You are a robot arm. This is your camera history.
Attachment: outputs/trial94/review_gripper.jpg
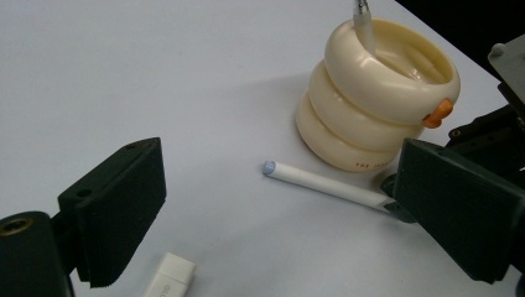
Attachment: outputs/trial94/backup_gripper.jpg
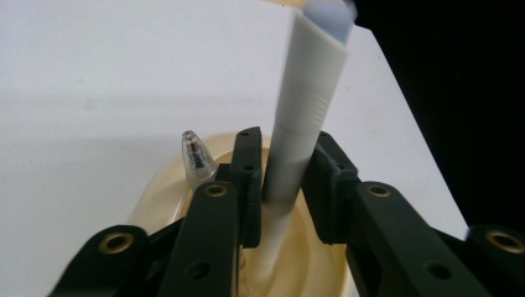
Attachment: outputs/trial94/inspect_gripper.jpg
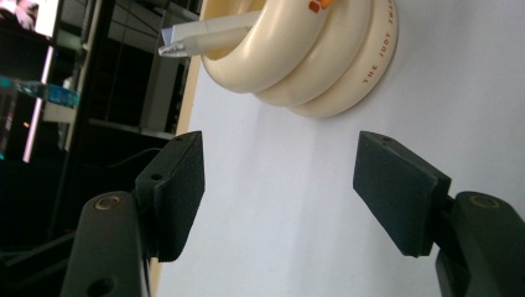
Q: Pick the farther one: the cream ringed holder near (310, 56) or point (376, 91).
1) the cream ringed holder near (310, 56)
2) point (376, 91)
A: 2)
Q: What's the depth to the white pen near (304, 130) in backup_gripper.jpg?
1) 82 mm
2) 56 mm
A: 1)
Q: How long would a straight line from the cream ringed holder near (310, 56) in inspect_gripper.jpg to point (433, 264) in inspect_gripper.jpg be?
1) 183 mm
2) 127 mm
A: 2)
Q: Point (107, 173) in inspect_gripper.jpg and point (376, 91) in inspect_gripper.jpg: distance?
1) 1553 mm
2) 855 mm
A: 1)
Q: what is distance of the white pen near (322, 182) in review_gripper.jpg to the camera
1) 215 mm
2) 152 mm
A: 1)
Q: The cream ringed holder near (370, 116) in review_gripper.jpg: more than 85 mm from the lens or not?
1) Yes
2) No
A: 1)
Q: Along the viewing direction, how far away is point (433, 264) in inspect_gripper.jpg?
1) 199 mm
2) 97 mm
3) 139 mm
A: 3)
